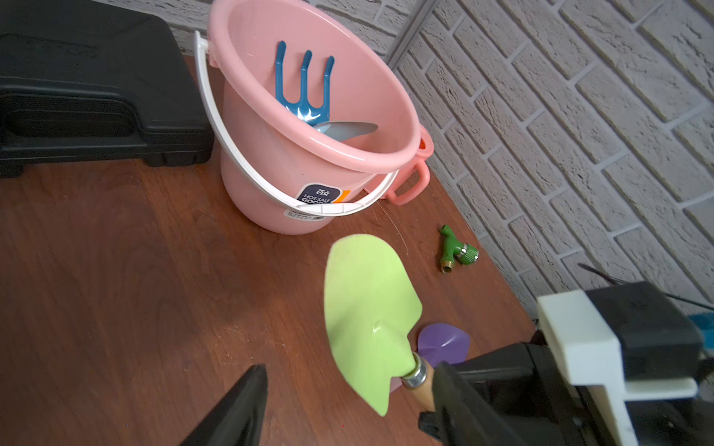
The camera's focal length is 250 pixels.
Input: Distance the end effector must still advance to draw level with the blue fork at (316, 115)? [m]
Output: 0.30 m
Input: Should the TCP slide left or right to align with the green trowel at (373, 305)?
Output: right
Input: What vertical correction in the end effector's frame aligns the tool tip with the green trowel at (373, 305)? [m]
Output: down by 0.02 m
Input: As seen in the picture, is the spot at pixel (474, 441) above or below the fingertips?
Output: below
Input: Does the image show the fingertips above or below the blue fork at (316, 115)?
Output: below
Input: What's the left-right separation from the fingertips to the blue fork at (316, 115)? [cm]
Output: left by 5 cm
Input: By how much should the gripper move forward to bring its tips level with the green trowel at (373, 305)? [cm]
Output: 6 cm
